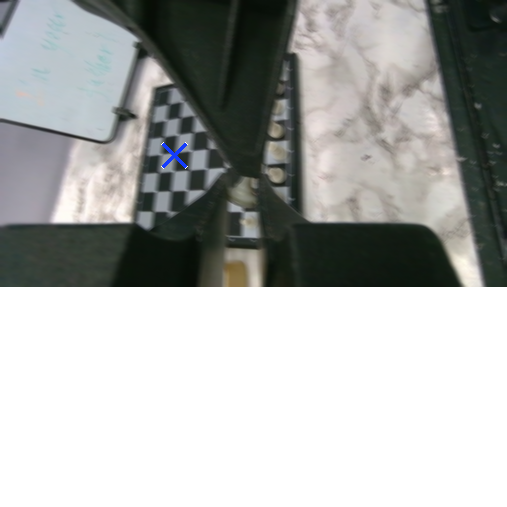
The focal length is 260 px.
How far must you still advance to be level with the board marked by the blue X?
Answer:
18.3 centimetres
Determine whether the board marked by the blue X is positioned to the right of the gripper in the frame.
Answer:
no
